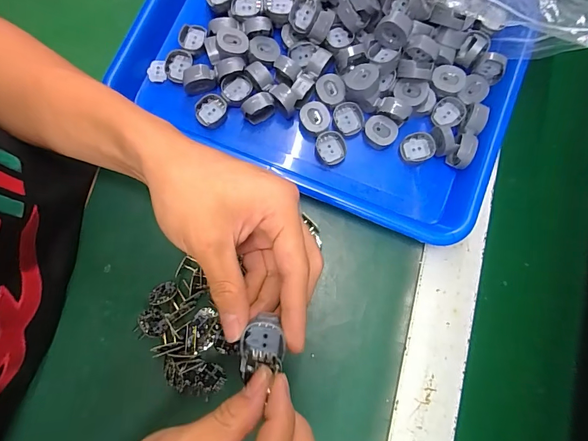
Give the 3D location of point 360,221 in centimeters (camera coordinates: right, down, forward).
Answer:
(5.8, 0.1, 32.6)

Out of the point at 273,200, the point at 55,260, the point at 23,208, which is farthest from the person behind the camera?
the point at 55,260

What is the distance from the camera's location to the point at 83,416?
295mm

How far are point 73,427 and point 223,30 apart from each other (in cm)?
35.1

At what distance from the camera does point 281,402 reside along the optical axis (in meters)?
0.177

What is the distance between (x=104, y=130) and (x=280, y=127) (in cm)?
16.1

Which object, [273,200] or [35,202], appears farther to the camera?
[35,202]

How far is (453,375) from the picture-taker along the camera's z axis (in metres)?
0.305

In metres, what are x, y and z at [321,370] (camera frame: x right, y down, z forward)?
(0.022, 0.123, 0.304)

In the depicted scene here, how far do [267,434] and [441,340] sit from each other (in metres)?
0.195

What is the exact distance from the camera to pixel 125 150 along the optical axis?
0.219 m

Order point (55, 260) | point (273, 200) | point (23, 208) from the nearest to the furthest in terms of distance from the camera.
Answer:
point (273, 200) < point (23, 208) < point (55, 260)

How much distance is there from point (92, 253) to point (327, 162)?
220 mm

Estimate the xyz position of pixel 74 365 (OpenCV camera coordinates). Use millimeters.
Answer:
(-181, 120, 301)

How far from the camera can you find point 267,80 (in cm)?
32.0

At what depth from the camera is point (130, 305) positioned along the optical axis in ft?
1.009

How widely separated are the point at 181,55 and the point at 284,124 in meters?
0.113

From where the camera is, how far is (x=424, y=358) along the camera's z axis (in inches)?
12.09

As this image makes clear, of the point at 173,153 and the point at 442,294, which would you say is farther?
the point at 442,294

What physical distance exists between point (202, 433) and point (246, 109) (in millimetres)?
242

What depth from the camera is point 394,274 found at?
0.318 m

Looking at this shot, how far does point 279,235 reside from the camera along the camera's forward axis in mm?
201

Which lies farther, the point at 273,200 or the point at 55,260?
the point at 55,260
